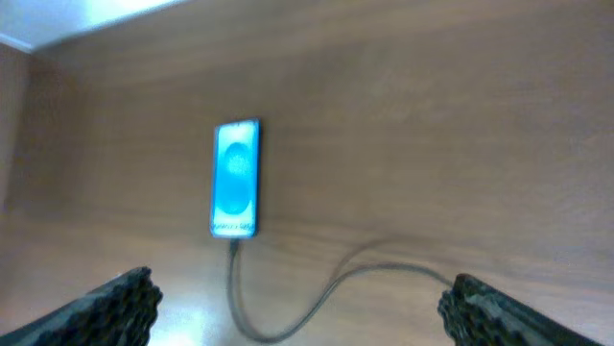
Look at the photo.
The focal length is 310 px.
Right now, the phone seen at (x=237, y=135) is 0.363m from the gripper tips.
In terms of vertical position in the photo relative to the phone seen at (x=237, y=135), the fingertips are further down.
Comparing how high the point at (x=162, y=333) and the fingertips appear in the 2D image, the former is lower.
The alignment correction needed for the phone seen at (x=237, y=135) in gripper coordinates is 0.096m left and 0.063m down.
